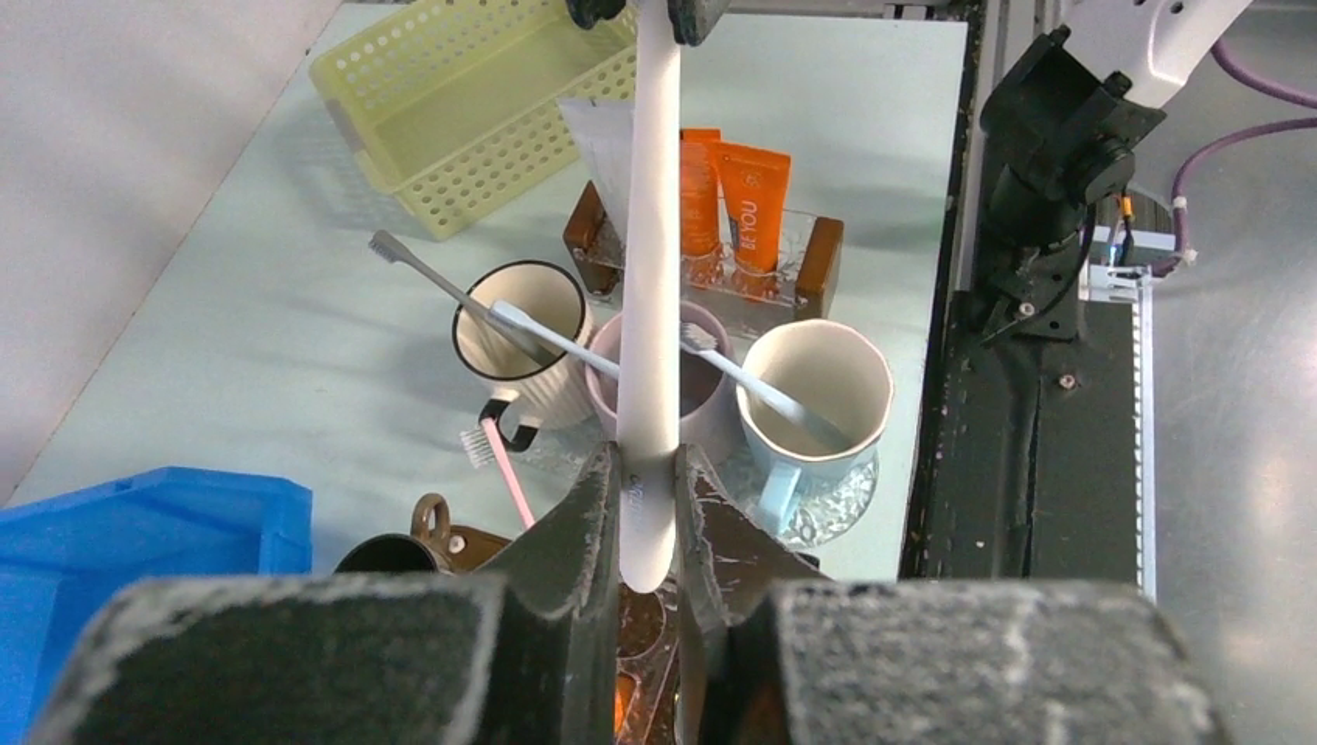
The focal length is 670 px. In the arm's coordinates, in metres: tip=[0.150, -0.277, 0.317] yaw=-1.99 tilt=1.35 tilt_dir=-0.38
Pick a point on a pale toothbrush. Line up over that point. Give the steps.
Pale toothbrush: at (649, 266)
Going straight down, the gripper lands at: (656, 458)
Gap right in the image ~ 0.004 m
Gap up in the image ~ 0.029 m
Image right, in the arm's axes = (cos(yaw), sin(yaw)) = (cos(-1.99), sin(-1.99)) = (-0.407, -0.913)
Image up, in the arm's axes = (-sin(yaw), cos(yaw)) = (0.913, -0.407)
Move = gap right * image right + gap up * image up = 0.004 * (-0.407, -0.913) + 0.029 * (0.913, -0.407) = (0.025, -0.015) m
Target = tip + move = (0.150, -0.277) + (0.025, -0.015) = (0.175, -0.292) m
Length of the move = sqrt(0.025**2 + (-0.015)**2) = 0.029 m
Lined up already (within 0.02 m)? 0.029 >= 0.02, so no
